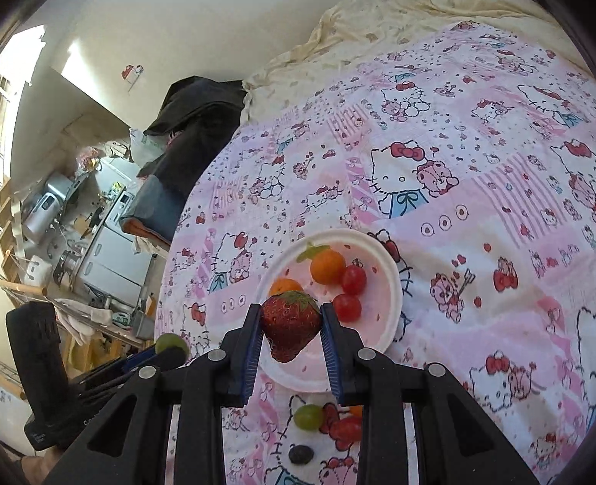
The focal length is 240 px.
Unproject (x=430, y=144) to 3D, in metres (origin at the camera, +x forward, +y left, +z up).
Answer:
(0.270, -0.185, 0.137)

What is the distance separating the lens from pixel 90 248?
1789 millimetres

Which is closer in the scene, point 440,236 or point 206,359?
point 206,359

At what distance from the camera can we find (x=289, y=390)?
23.4 centimetres

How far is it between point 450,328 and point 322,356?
0.143 metres

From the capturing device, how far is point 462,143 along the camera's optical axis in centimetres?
23.6

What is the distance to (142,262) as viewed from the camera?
2.329 m

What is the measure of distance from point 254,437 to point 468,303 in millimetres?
287

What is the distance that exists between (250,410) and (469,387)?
0.252 m

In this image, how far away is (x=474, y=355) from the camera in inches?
5.52

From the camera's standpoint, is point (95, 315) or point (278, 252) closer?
point (278, 252)

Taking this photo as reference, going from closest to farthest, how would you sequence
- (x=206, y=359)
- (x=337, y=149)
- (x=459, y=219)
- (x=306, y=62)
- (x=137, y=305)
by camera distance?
(x=206, y=359) → (x=459, y=219) → (x=337, y=149) → (x=306, y=62) → (x=137, y=305)

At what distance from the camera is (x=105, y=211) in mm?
2166

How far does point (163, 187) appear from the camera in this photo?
0.606 meters

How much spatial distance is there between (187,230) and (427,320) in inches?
20.23

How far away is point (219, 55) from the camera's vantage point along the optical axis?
107.4 cm

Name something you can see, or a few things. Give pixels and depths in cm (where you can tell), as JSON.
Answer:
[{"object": "red tomato", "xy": [345, 429], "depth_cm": 16.4}, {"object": "dark grape", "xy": [301, 454]}, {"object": "strawberry", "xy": [290, 328], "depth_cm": 10.7}, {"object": "green grape", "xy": [309, 416], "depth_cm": 19.0}]

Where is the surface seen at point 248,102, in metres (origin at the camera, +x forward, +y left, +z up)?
(1.030, 0.244, 0.716)
